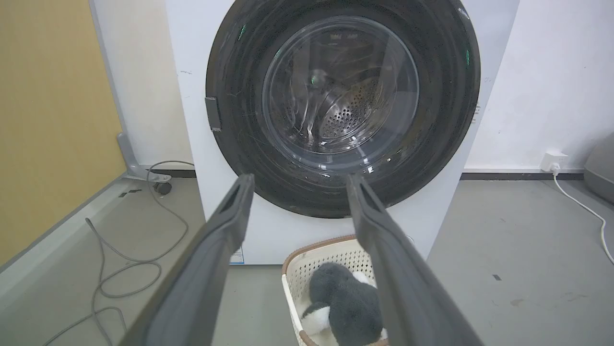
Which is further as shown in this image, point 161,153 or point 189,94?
point 161,153

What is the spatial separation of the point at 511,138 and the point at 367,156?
0.972 meters

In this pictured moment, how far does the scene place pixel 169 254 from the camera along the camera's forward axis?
0.722 meters

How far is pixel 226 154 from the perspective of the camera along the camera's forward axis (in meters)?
0.461

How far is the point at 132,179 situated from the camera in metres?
1.088

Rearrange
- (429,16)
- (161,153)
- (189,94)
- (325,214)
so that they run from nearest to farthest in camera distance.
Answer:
(429,16)
(189,94)
(325,214)
(161,153)

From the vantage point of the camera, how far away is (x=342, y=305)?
481 mm

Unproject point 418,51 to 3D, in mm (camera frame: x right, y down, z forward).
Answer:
(199, -205, 411)

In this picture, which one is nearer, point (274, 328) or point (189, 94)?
point (189, 94)

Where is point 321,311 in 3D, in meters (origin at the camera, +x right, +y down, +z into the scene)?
(0.033, 0.313, 0.506)

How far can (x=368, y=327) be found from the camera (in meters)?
0.434

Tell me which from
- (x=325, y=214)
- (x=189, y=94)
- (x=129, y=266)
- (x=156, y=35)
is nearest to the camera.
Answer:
(x=189, y=94)

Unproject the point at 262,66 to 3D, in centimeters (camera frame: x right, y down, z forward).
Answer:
(-7.8, -17.9, 41.7)

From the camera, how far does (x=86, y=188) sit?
814 mm

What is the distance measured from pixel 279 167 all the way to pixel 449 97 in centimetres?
35.1

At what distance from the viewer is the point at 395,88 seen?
477 mm

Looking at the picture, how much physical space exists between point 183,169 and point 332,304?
0.924 meters

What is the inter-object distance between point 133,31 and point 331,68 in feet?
2.739

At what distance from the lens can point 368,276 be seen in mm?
598

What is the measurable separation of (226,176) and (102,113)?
72.7cm

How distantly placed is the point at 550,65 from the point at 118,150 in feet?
5.987

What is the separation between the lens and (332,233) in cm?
60.9
